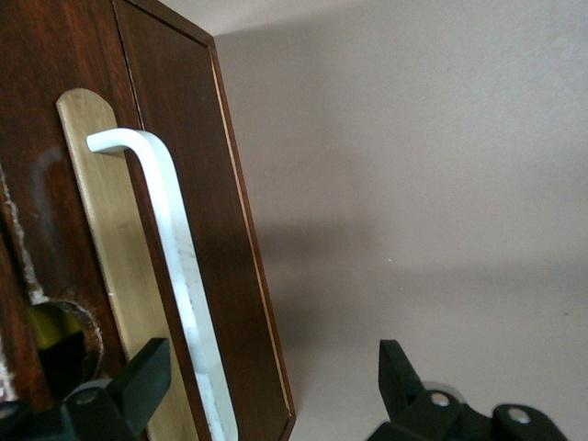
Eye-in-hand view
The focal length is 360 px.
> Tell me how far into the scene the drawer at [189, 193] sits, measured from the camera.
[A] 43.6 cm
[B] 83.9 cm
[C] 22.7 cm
C
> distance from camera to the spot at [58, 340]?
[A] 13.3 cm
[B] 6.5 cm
A
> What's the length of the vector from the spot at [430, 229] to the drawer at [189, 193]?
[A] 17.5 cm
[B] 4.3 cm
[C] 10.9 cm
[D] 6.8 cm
A
